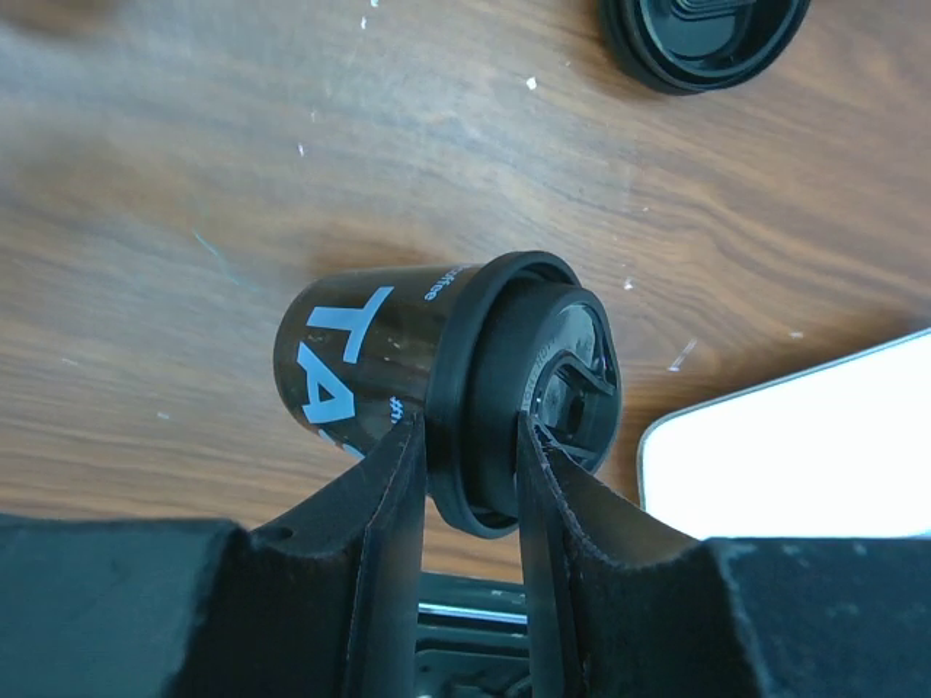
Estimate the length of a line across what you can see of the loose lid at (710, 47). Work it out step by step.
Physical size: about 8.0 cm
Edge pixels: (608, 47), (786, 47)
Apparent size = 786 - 608 = 178 px
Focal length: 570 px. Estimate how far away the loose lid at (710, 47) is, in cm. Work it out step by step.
Depth = focal length * physical size / apparent size = 570 * 8.0 / 178 = 25.6 cm
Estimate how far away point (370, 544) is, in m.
0.070
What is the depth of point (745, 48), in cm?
26.4
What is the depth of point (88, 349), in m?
0.276
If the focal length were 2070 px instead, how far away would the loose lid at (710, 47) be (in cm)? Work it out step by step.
Depth = focal length * physical size / apparent size = 2070 * 8.0 / 178 = 93.0 cm
